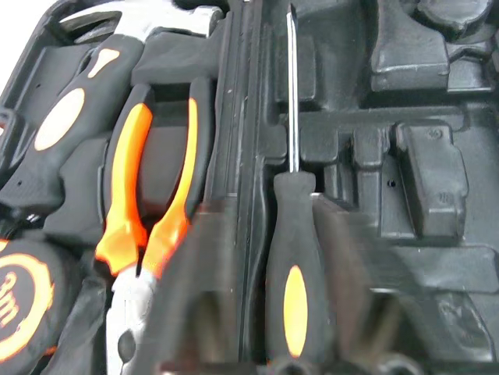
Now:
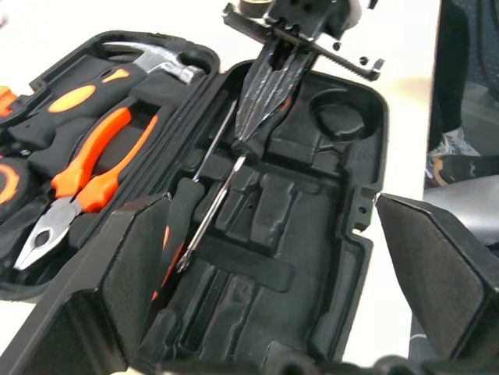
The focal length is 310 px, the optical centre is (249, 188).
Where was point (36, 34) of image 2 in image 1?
out of view
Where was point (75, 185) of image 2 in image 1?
[132, 248]
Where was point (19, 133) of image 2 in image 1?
[13, 198]
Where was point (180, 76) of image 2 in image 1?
[191, 29]
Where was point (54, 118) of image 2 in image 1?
[49, 157]
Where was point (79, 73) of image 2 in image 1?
[48, 77]
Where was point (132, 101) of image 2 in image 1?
[144, 90]
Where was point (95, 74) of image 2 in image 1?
[72, 71]
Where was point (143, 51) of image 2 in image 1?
[120, 13]
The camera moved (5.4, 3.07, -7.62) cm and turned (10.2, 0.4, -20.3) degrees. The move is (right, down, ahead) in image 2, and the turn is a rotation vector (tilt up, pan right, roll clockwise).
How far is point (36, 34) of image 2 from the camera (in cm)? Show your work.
Match in image 1: out of view, so can't triangulate
Estimated depth ≈ 31.9 cm
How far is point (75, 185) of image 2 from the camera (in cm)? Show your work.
Match in image 1: (132, 248)
Lens distortion: small
With the camera's turn undone = (132, 248) rotated by (-10.2, -0.4, 20.3) degrees = (101, 259)
Parallax in y = 259 - 185 = 74 px
Pixels from centre = 259 - 188 = 71 px
Depth = (focal length × move down - pixels from centre × move ahead) / parallax = (310 × 3.07 - 71 × (-7.62)) / 74 = (951.7 - (-541.02)) / 74 = 1492.72 / 74 = 20.2 cm
